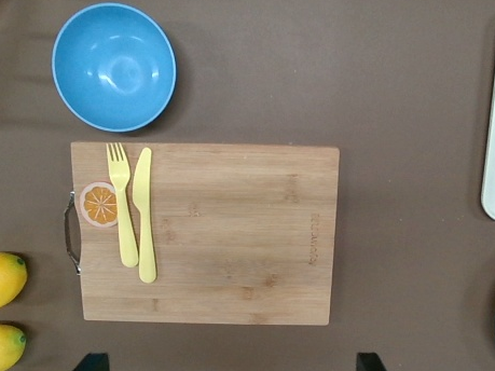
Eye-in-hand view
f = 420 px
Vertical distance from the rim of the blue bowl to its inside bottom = 1.6 inches
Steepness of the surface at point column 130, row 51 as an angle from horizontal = 12 degrees
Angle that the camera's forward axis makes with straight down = 10 degrees
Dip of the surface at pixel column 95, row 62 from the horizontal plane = 30 degrees
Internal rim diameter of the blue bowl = 4.9 inches
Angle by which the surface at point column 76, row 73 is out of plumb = 40 degrees
